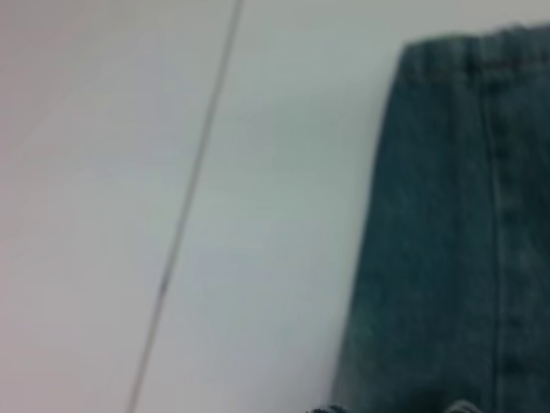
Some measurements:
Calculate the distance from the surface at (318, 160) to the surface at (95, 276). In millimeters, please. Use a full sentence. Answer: The direct distance between the surface at (318, 160) and the surface at (95, 276) works out to 175 mm.
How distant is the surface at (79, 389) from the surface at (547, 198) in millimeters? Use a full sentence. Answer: The 3D distance between the surface at (547, 198) and the surface at (79, 389) comes to 287 mm.
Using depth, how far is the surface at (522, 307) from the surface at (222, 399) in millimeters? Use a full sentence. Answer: The vector from the surface at (522, 307) to the surface at (222, 399) has a length of 157 mm.
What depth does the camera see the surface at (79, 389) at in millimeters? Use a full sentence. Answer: The estimated depth of the surface at (79, 389) from the camera is 375 mm.
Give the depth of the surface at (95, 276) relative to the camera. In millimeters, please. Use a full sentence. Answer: From the lens, the surface at (95, 276) is about 410 mm away.
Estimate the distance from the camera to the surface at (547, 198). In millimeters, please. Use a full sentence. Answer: The image puts the surface at (547, 198) at a depth of 265 mm.
